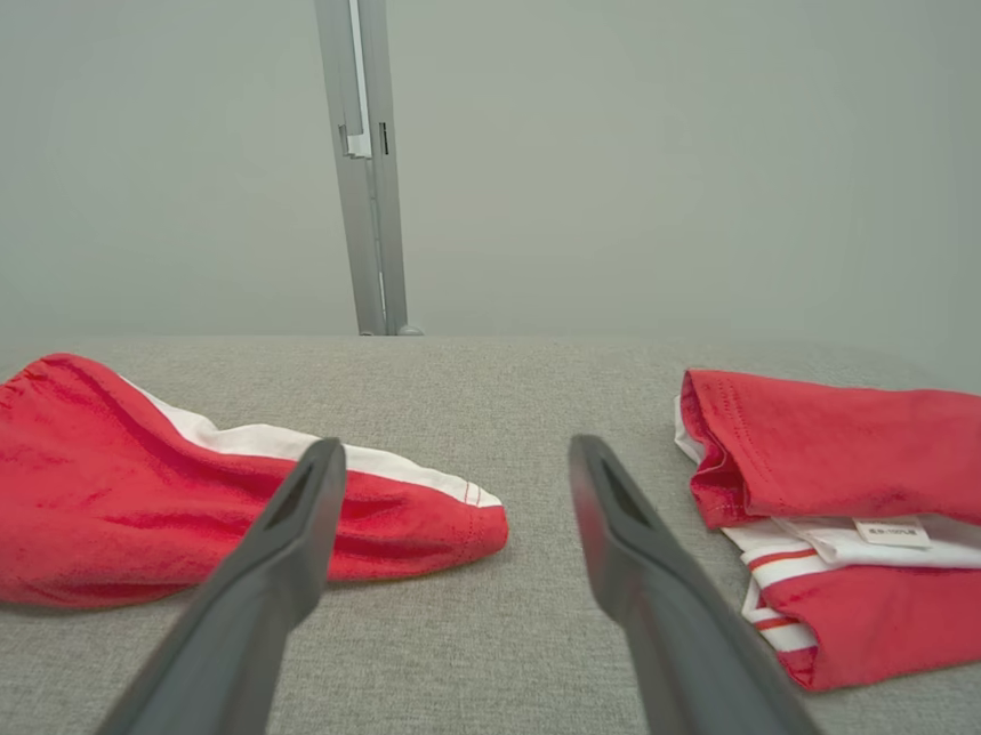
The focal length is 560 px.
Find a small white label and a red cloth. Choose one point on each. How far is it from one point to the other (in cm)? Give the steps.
Small white label: pixel (895, 532), depth: about 22.5 cm
Red cloth: pixel (819, 452), depth: about 24.9 cm
Offset across the image: about 3.5 cm
Depth offset = 24.9 - 22.5 = 2.4 cm
Total distance = sqrt(offset across the image^2 + depth offset^2) = sqrt(3.5^2 + 2.4^2) = 4.2 cm
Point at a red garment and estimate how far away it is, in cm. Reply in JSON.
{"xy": [73, 494], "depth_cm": 25.8}
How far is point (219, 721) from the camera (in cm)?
6.1
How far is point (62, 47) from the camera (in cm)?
65.0
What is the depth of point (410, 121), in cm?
67.1
